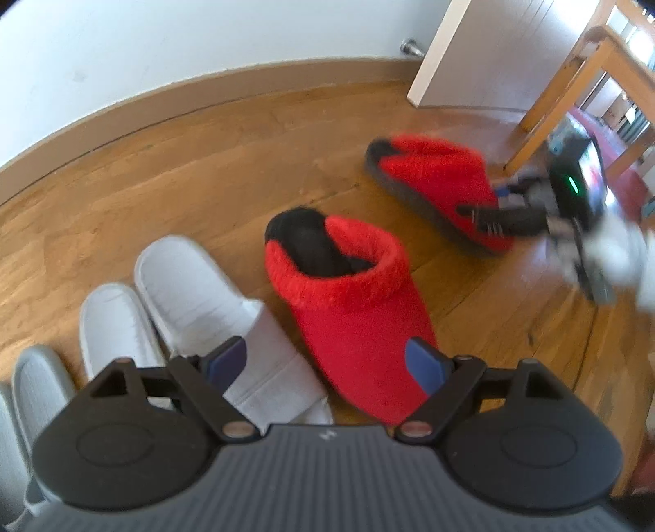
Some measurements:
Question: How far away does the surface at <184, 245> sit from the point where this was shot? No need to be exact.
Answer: 0.26 meters.

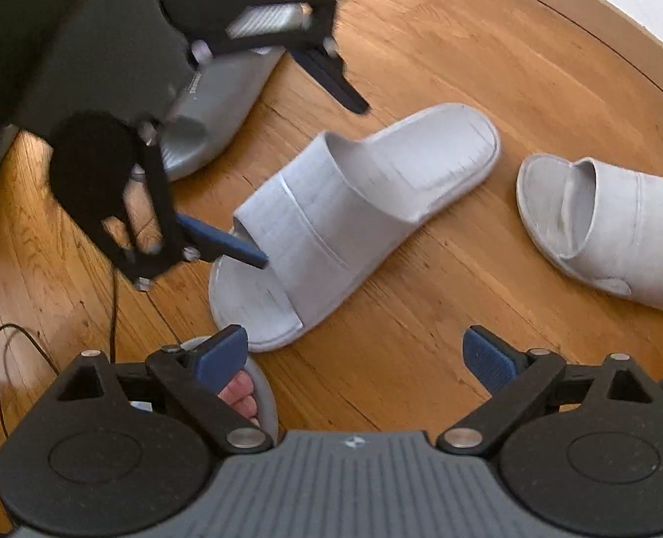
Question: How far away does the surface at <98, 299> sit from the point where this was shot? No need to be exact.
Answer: 0.29 meters.

